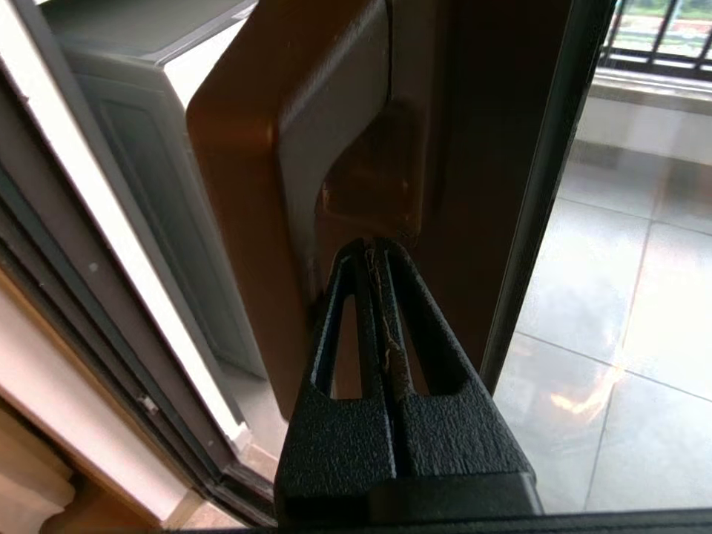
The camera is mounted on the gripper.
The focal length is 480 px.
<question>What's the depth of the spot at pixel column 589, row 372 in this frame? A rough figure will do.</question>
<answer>Depth: 113 cm.</answer>
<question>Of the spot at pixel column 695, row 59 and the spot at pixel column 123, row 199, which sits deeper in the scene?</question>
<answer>The spot at pixel column 695, row 59 is further.</answer>
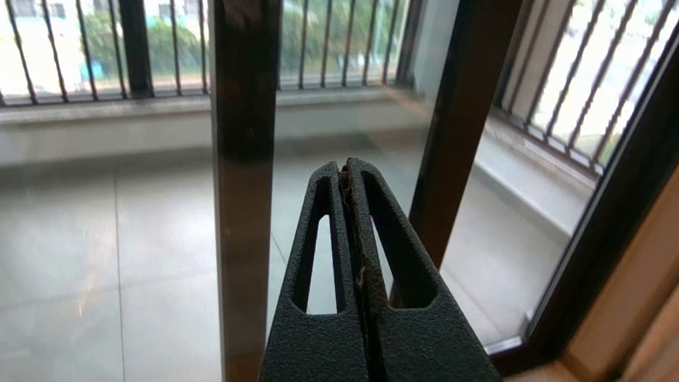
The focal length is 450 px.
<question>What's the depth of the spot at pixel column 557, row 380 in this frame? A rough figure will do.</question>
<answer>Depth: 132 cm.</answer>
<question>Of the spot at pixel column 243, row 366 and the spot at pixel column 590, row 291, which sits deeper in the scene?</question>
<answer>The spot at pixel column 590, row 291 is further.</answer>
